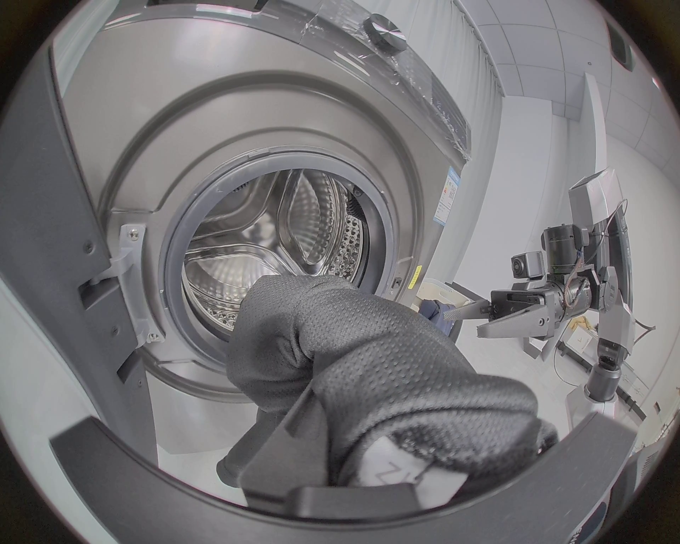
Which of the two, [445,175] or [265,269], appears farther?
[265,269]

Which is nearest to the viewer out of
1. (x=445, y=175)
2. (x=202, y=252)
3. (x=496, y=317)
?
(x=496, y=317)

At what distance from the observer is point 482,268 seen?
73.73 inches

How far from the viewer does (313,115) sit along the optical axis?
0.146 m

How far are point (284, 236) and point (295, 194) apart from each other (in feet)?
0.370

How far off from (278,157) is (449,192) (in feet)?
1.062

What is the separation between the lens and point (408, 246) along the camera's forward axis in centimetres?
31.8

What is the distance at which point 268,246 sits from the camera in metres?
0.478

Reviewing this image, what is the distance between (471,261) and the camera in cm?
198.1

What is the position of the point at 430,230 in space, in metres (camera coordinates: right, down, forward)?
(0.176, -0.079, 0.330)

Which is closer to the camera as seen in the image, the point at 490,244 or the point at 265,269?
the point at 265,269

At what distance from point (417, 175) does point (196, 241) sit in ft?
1.572

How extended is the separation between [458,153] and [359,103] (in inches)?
9.39

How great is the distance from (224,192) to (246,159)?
34mm

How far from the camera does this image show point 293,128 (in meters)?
0.144

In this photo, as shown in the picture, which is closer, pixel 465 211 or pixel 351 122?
pixel 351 122

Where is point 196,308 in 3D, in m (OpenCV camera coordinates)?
(-0.199, 0.052, 0.213)

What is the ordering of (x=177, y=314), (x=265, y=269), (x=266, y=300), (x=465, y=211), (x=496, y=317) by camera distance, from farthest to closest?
(x=465, y=211) > (x=265, y=269) > (x=496, y=317) > (x=177, y=314) > (x=266, y=300)

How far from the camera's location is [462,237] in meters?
1.808

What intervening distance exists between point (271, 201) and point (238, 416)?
46.2 centimetres

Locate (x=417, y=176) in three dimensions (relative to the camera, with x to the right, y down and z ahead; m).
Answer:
(0.119, -0.145, 0.249)

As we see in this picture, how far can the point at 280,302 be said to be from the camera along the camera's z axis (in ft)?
0.351

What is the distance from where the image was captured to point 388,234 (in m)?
0.271
